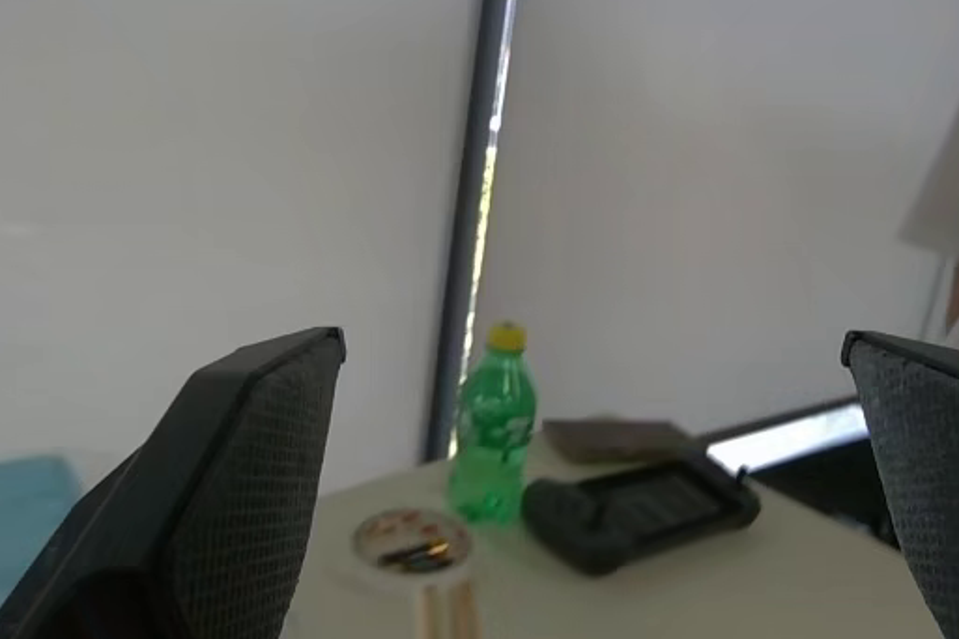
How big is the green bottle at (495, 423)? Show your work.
Physical size ≈ 16.3 cm
Opposite edges: (482, 523), (509, 323)
Size in the image = √((509 - 482)² + (523 - 323)²) = 202 px
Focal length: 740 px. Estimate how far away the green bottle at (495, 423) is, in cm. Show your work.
Distance = focal length × physical size / size in the image = 740 × 16.3 / 202 = 59.7 cm
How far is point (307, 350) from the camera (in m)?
0.093
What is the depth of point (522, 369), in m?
0.608
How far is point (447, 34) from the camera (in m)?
0.840
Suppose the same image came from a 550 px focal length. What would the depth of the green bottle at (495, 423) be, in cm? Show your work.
Distance = focal length × physical size / size in the image = 550 × 16.3 / 202 = 44.4 cm
